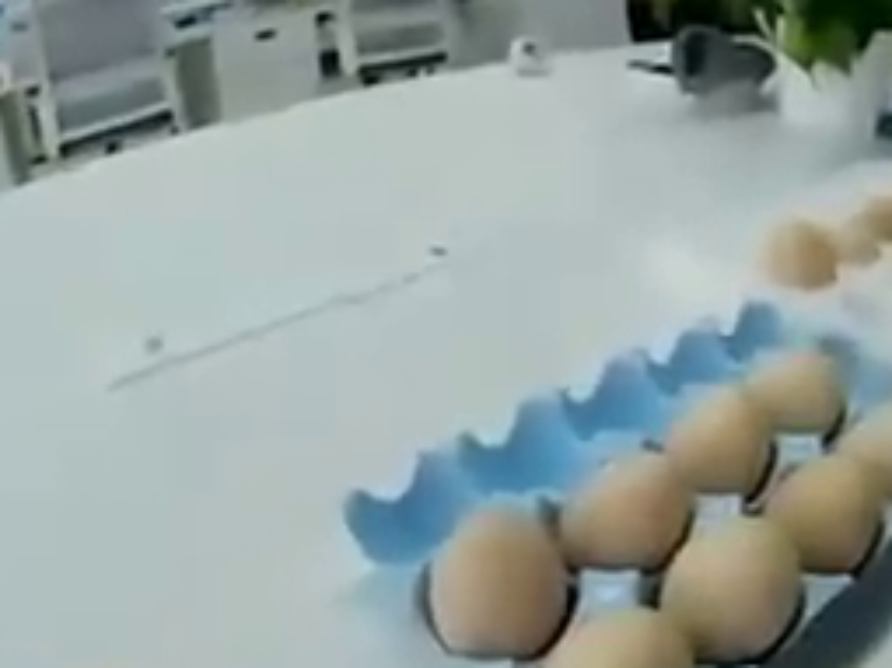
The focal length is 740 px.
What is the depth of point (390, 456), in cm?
33.2
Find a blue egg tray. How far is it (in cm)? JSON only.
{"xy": [568, 431], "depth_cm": 29.6}
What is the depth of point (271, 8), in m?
2.514
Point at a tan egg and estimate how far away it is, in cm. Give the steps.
Position in the image: (631, 512)
Edge pixels: (564, 510), (690, 510)
Size in the image = 690 - 564 = 126 px
True size ≈ 4.1 cm
Distance = focal length × true size / size in the image = 740 × 4.1 / 126 = 24.1 cm
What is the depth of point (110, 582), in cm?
26.2
